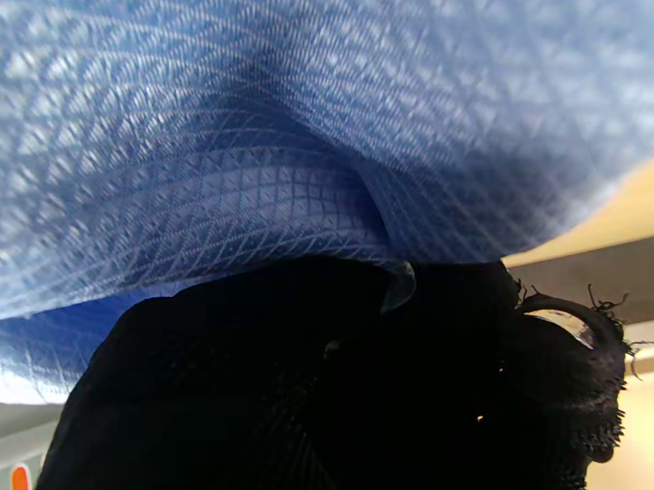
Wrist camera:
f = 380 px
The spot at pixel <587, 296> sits 43 cm from the camera.
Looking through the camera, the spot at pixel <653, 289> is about 43 cm away.
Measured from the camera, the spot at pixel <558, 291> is 43 cm away.
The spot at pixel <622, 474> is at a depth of 38 cm.
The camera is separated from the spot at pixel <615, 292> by 43 cm.
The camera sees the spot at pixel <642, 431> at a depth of 39 cm.
